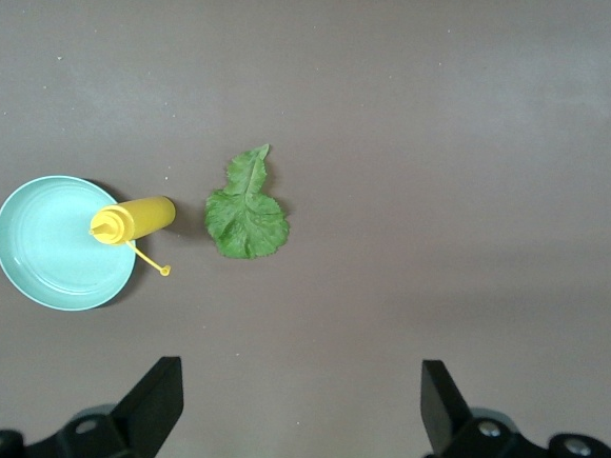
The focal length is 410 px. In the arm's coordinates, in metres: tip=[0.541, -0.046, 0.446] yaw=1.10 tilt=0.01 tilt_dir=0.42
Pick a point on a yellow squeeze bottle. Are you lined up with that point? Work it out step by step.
Yellow squeeze bottle: at (120, 223)
Where the gripper would land: (318, 223)
Offset right in the picture ≈ -0.218 m
Offset up in the picture ≈ 0.021 m
Picture right, in the arm's axes = (cos(yaw), sin(yaw)) = (cos(1.10), sin(1.10)) = (0.454, 0.891)
Picture up, in the arm's axes = (-sin(yaw), cos(yaw)) = (-0.891, 0.454)
Move = offset right × picture right + offset up × picture up = -0.218 × (0.454, 0.891) + 0.021 × (-0.891, 0.454) = (-0.118, -0.185) m
New position = tip + move = (0.541, -0.046) + (-0.118, -0.185) = (0.423, -0.231) m
Length of the move = √((-0.118)² + (-0.185)²) = 0.219 m
Lined up (within 0.02 m)? 0.219 ≥ 0.02, so no
